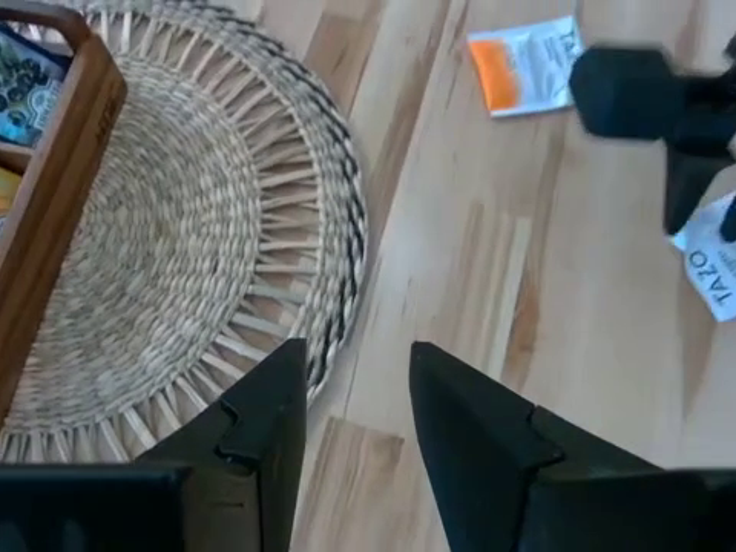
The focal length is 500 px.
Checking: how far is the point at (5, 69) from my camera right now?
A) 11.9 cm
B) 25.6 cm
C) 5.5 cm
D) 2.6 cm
B
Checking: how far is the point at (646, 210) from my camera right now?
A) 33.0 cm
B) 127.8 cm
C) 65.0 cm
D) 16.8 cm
A
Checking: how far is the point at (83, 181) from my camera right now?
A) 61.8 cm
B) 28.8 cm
B
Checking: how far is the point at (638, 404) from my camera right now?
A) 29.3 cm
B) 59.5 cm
A
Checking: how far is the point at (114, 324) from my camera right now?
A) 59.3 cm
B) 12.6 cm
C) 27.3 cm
C
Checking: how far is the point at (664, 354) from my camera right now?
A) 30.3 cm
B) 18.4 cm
A
